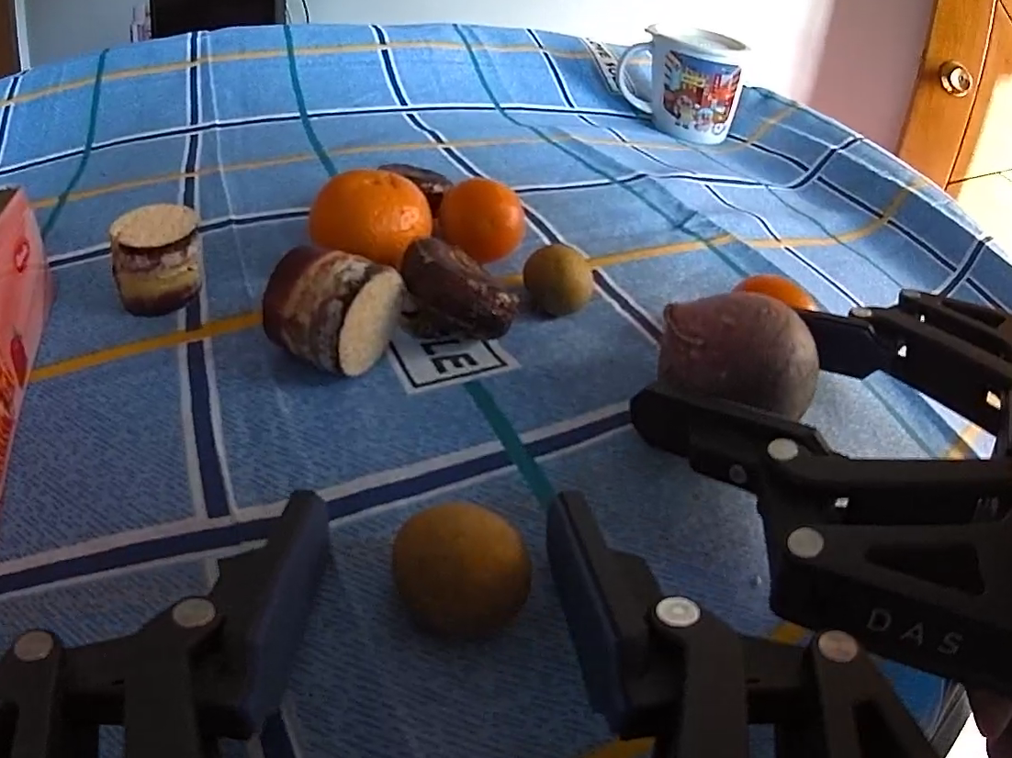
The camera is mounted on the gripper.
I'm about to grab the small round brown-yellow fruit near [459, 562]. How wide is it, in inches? 1.0in
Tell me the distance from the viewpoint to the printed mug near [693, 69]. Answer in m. 0.390m
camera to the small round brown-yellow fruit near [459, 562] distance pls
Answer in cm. 10.1cm
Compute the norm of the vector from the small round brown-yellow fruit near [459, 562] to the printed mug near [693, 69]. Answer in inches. 18.1in
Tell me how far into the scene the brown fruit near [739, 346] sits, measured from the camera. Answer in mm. 127mm
